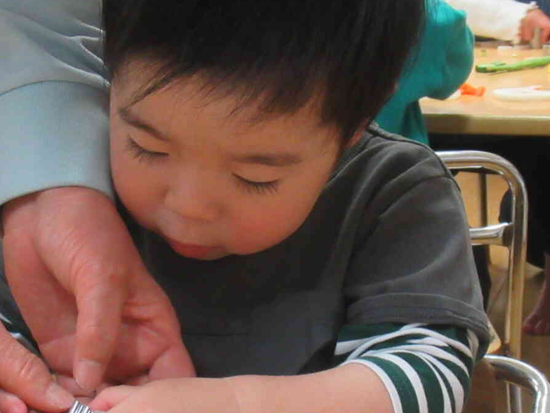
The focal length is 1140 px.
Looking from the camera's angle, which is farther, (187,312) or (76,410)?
(187,312)

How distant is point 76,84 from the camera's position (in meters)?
0.93

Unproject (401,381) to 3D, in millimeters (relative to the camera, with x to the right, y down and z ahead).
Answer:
(92, 127, 819)

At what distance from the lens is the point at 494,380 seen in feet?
3.37

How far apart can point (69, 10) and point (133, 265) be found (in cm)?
24

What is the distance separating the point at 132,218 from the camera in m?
1.04

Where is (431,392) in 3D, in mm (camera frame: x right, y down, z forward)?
(116, 137, 831)

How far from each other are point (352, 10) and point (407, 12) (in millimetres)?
58

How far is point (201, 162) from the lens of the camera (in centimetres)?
82

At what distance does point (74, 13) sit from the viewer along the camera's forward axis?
968mm

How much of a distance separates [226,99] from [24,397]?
0.81ft

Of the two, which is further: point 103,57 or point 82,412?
point 103,57

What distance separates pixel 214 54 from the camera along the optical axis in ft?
2.63

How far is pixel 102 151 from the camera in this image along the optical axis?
3.01 feet

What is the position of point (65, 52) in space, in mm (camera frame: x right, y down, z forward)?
(-174, -126, 949)

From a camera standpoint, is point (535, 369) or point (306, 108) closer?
point (306, 108)

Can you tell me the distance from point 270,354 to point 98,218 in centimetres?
20

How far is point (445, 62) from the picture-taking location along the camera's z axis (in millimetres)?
1817

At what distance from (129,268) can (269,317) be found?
169mm

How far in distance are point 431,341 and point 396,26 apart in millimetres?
241

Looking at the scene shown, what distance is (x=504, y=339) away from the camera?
2550mm
